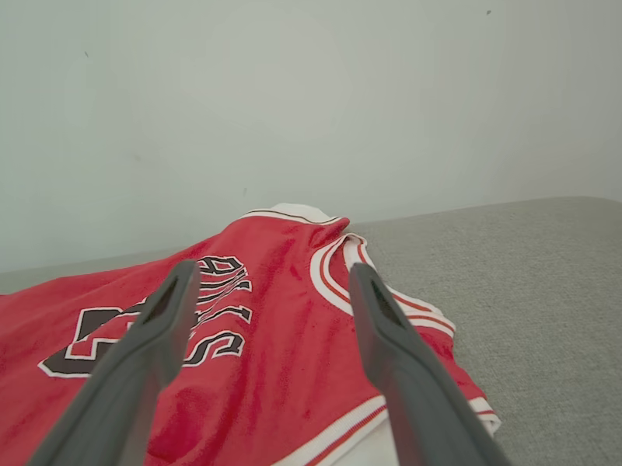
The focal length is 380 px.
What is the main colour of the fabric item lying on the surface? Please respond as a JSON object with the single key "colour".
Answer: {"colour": "red"}
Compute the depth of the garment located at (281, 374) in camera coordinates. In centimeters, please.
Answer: The depth is 23 cm.
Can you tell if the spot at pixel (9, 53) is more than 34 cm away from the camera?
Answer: Yes.
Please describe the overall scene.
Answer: A red garment with white trim and dark lettering outlined in white lies loosely on a grey surface. A plain, pale wall stands behind it. Two blurred grey gripper fingers extend into view from the bottom edge.
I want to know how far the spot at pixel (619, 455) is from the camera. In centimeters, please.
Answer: Close to 18 cm.
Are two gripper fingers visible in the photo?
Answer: Yes, two are visible.
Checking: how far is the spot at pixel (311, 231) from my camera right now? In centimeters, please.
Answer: It's about 37 cm away.
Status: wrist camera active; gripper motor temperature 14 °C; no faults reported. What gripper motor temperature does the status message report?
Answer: 14 °C
